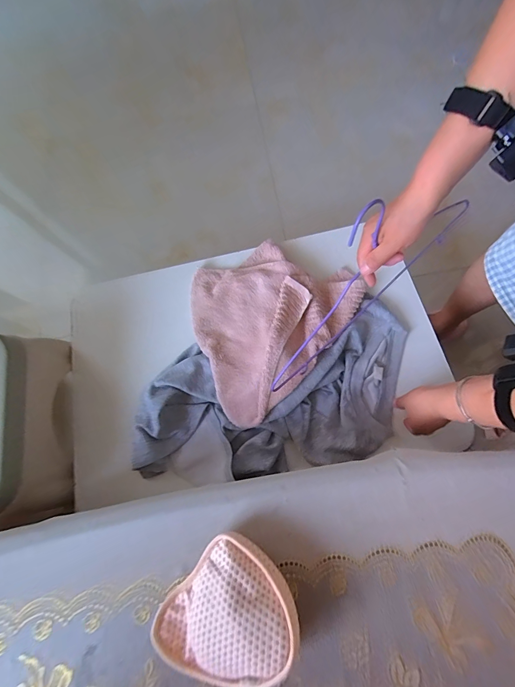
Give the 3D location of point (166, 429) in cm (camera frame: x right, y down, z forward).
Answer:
(-15.5, 14.7, 58.5)

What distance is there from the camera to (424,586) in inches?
13.73

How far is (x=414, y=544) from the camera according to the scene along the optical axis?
1.174 ft

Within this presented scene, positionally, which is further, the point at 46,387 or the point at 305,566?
the point at 46,387

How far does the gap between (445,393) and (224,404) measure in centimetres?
33.9

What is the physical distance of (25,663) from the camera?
1.179 ft

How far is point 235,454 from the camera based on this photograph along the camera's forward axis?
56.2 cm

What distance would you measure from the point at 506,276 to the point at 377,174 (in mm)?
1142

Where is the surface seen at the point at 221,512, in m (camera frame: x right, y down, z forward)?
(-0.038, 0.185, 0.378)

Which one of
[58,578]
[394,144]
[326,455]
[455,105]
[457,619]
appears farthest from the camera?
[394,144]

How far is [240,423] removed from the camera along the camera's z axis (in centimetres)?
56.7

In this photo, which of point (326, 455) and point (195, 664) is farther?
point (326, 455)

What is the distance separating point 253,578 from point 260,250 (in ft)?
1.811

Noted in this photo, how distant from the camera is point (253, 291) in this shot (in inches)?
24.67

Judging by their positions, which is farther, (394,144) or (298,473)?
(394,144)

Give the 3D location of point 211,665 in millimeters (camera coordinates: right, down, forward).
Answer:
(-41, 293, 321)

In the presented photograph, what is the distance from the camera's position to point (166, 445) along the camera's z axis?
0.579 meters

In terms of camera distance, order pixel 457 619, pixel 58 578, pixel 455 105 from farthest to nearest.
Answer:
pixel 58 578 → pixel 457 619 → pixel 455 105

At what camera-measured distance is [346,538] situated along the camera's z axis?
14.36 inches

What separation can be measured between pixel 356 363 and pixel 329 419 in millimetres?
111

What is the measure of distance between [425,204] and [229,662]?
1.584 feet

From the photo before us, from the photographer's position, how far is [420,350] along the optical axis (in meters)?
0.603

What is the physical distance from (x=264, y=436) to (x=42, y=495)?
0.367m
